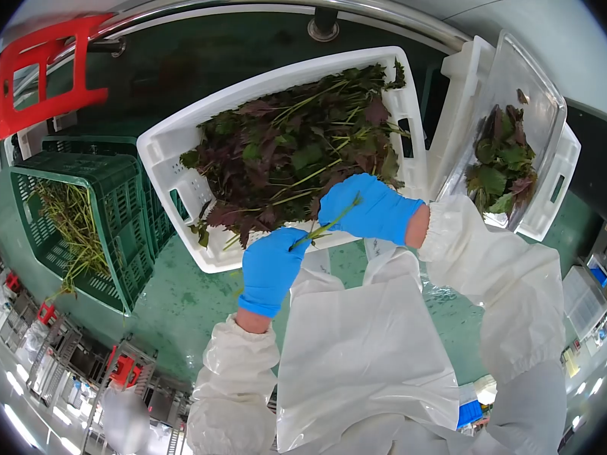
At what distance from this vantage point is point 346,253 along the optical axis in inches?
41.16

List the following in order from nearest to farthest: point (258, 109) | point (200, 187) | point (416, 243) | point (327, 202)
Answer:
point (416, 243) → point (327, 202) → point (258, 109) → point (200, 187)

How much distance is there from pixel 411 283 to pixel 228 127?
25.21 inches

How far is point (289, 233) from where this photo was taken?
31.5cm

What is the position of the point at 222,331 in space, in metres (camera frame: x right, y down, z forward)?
(-0.107, 0.138, 0.274)

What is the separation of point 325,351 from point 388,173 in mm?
377

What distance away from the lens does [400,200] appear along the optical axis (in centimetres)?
27.1

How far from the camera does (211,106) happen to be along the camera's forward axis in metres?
0.412

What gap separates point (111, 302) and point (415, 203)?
84.7 cm

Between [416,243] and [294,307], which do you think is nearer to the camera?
[416,243]

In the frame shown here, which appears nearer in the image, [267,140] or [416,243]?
[416,243]

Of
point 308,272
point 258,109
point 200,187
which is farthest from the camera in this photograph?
point 308,272

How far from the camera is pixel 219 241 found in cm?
62.0

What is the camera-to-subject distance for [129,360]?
5.818ft

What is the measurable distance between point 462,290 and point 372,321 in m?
0.289

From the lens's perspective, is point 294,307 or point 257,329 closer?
point 257,329

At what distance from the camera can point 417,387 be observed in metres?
0.328

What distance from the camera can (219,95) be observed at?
0.373 metres

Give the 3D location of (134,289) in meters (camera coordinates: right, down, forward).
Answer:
(-0.477, 0.178, 0.518)

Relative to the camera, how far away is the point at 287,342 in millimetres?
511

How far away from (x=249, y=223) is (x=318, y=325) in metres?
0.311

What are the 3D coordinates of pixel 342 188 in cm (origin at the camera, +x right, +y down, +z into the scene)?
(5.3, -5.3, 31.0)

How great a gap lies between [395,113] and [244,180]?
1.290ft
